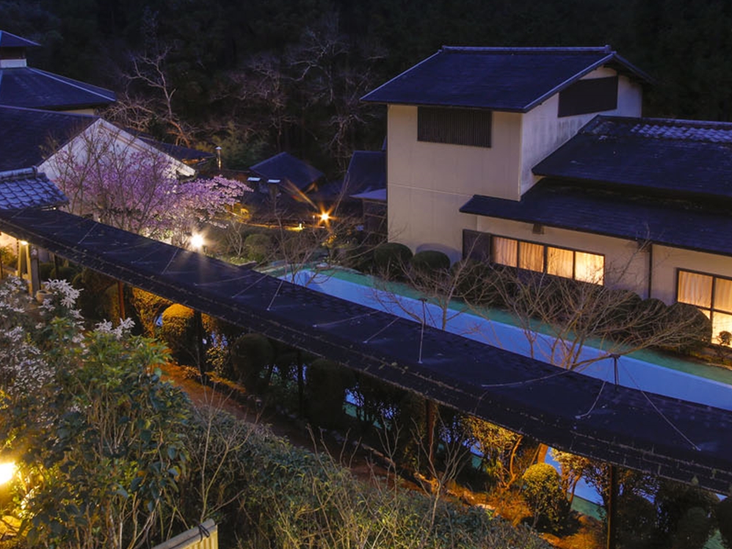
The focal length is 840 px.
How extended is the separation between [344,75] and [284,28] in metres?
5.17

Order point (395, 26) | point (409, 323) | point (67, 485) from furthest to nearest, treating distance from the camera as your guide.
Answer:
point (395, 26) → point (409, 323) → point (67, 485)

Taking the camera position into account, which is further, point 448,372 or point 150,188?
point 150,188

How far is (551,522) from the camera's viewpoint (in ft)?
31.7

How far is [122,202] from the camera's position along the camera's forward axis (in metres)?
18.0

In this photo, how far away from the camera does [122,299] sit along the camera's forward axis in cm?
1398

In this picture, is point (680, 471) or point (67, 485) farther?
point (680, 471)

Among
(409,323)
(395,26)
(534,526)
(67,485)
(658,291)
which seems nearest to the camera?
(67,485)

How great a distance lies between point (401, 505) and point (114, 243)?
9030 mm

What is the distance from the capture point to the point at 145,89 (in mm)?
45960

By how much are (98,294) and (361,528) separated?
32.2 ft

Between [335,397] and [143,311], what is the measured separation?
14.9 feet

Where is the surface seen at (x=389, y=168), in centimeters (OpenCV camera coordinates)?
(63, -294, 2321)

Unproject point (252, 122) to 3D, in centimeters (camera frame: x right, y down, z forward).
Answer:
(-590, -788, 4314)

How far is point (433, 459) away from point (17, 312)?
5358mm

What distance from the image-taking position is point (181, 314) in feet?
45.5

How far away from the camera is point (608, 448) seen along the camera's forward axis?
27.1 feet

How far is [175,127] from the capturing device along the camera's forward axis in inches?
1576

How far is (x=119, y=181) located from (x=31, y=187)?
2.01 meters

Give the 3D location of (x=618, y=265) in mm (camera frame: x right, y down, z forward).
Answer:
(5262, -217, 18084)

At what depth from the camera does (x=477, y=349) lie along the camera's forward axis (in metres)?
10.5

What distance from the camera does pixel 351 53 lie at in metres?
41.9

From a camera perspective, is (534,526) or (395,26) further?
(395,26)
